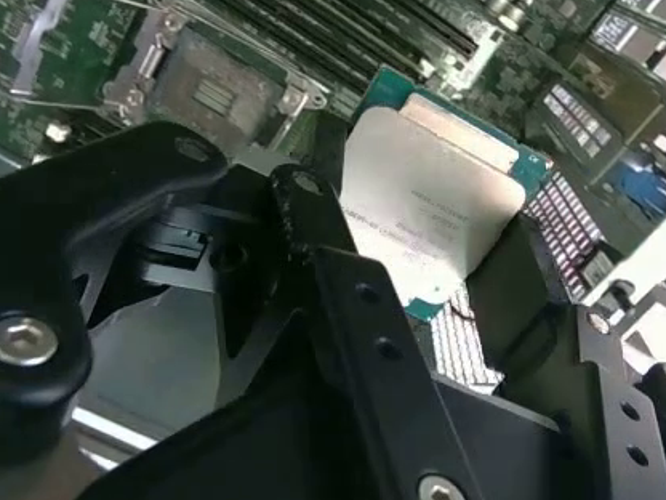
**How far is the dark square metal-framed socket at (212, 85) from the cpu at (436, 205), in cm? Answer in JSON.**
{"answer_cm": 23.0}

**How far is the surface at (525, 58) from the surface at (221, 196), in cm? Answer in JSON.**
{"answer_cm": 26.7}

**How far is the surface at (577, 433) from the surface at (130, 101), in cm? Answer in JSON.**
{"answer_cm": 31.2}

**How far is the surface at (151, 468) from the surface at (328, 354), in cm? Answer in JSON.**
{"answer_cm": 2.4}

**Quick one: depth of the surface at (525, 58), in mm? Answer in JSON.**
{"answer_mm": 327}

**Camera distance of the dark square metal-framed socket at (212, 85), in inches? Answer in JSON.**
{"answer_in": 13.4}

